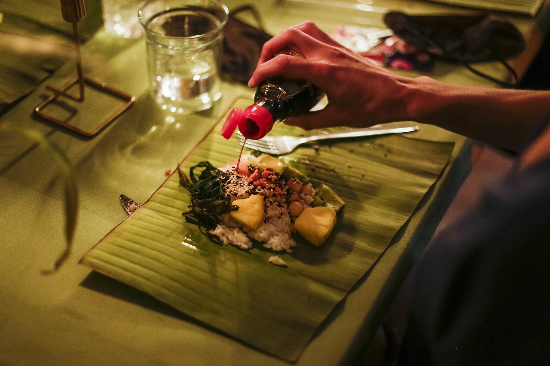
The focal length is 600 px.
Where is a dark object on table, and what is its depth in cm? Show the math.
Location: (461, 38)
Opposite edges: (386, 23), (522, 49)
Size in the image = sqrt((522 - 386)^2 + (49 - 23)^2) = 138 px
Physical size: about 18.3 cm
Depth = focal length * physical size / size in the image = 600 * 18.3 / 138 = 79.6 cm
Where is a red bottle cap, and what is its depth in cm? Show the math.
Location: (249, 122)
Opposite edges: (221, 127), (273, 119)
Size in the image = sqrt((273 - 221)^2 + (127 - 119)^2) = 53 px
Physical size: about 4.5 cm
Depth = focal length * physical size / size in the image = 600 * 4.5 / 53 = 50.9 cm
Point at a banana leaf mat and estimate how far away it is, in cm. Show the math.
Location: (249, 275)
Opposite edges: (100, 272), (447, 162)
Size in the image = sqrt((447 - 100)^2 + (272 - 162)^2) = 364 px
Physical size: about 32.0 cm
Depth = focal length * physical size / size in the image = 600 * 32.0 / 364 = 52.7 cm
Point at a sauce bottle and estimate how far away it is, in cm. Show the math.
Location: (272, 106)
Opposite edges: (221, 134), (312, 84)
Size in the image = sqrt((312 - 221)^2 + (134 - 84)^2) = 104 px
Physical size: about 9.5 cm
Depth = focal length * physical size / size in the image = 600 * 9.5 / 104 = 54.8 cm
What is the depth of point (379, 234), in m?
0.559
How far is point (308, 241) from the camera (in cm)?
54.6
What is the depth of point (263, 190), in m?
0.560
